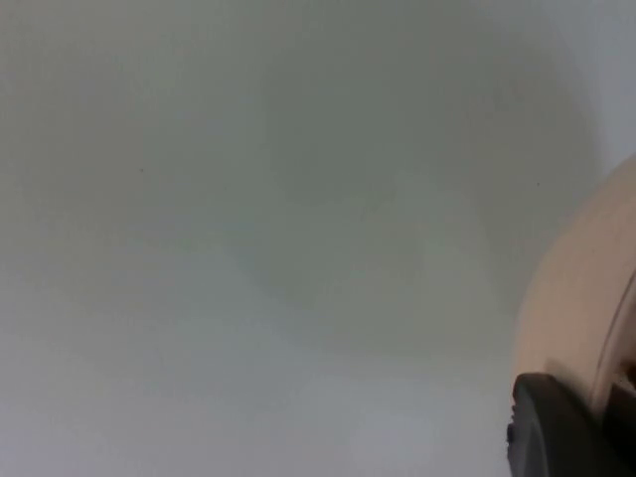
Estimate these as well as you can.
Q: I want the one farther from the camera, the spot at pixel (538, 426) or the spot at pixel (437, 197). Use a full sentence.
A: Looking at the spot at pixel (538, 426) and the spot at pixel (437, 197), the one further back is the spot at pixel (437, 197).
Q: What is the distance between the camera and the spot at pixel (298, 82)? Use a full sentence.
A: Seen from the camera, the spot at pixel (298, 82) lies at a depth of 214 mm.
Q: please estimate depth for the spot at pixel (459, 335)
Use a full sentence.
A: From the lens, the spot at pixel (459, 335) is about 239 mm away.
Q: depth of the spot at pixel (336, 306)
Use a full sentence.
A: The range from the camera to the spot at pixel (336, 306) is 226 mm.
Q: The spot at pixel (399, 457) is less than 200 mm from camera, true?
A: no
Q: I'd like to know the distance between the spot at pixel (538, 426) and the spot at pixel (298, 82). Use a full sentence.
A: Measured point to point, the spot at pixel (538, 426) and the spot at pixel (298, 82) are 150 mm apart.
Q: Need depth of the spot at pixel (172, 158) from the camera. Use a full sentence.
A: The camera sees the spot at pixel (172, 158) at a depth of 207 mm.
